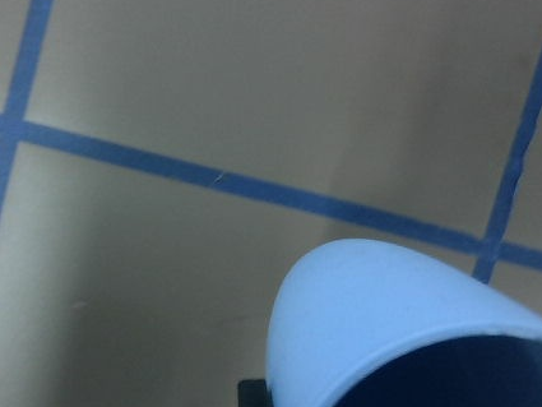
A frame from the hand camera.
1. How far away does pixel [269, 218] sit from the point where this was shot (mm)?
290
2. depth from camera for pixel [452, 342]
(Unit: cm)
20.7
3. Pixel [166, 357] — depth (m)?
0.290
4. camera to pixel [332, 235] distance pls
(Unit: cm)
29.4
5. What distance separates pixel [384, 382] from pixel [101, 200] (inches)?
6.0
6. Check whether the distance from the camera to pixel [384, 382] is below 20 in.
Yes.
